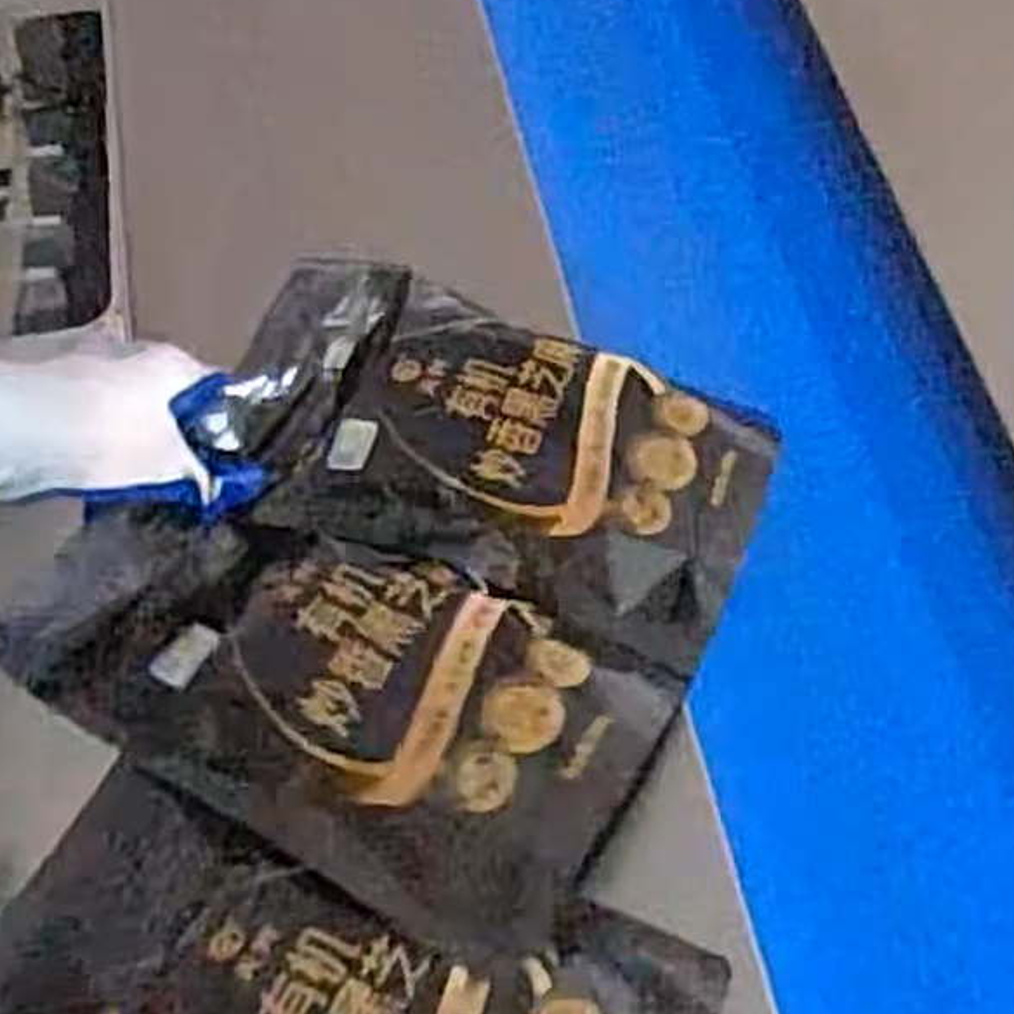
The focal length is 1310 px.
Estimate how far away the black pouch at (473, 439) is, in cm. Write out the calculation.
Endpoints: (238, 362), (750, 547)
Real size ≈ 24.8 cm
Size in the image = √((750 − 238)² + (547 − 362)²) = 544 px
Distance = focal length × real size / size in the image = 1310 × 24.8 / 544 = 59.7 cm
